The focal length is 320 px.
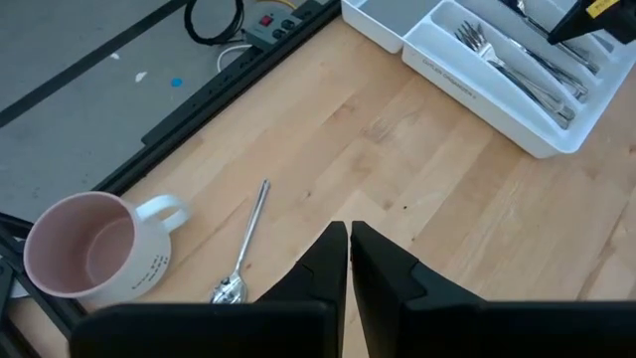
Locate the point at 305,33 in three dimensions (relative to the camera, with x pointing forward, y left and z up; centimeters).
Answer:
(47.5, 2.2, 22.0)

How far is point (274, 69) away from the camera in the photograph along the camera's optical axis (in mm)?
465

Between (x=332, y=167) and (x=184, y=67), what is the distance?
4.419 ft

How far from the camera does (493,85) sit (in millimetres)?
453

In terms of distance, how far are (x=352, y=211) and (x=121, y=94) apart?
1.435 meters

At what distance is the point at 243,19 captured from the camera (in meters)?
1.568

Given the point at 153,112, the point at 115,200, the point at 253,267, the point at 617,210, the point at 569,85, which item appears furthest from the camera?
the point at 153,112

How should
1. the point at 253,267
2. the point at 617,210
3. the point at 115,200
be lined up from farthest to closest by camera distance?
the point at 617,210
the point at 253,267
the point at 115,200

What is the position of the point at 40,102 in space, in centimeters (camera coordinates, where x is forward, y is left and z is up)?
(138.0, 121.6, 34.3)

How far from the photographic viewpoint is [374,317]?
0.078 meters

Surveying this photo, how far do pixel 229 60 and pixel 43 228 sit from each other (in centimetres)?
137.2

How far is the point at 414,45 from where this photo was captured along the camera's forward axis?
1.560 ft

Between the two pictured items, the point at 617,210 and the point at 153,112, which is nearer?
the point at 617,210

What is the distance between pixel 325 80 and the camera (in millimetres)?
464

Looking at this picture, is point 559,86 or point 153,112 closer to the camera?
point 559,86

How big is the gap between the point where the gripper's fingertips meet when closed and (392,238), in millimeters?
296

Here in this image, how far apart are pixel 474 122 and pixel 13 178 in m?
1.647

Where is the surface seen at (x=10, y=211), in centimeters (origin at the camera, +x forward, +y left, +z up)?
(121.5, 118.2, -11.2)

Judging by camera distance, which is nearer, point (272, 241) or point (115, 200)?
point (115, 200)

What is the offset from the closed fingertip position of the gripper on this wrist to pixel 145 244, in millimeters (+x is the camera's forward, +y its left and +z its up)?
(193, 176, -40)

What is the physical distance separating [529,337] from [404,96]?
46.0cm

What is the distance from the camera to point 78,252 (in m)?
0.340

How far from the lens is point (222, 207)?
392 mm

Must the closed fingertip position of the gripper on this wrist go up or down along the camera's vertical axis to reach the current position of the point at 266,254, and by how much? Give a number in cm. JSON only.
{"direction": "down", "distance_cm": 6.5}

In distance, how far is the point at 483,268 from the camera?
1.262 ft

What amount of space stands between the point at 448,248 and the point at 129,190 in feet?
1.302

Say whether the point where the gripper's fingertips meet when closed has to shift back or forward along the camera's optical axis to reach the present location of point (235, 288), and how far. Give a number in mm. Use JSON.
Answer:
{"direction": "forward", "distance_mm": 243}
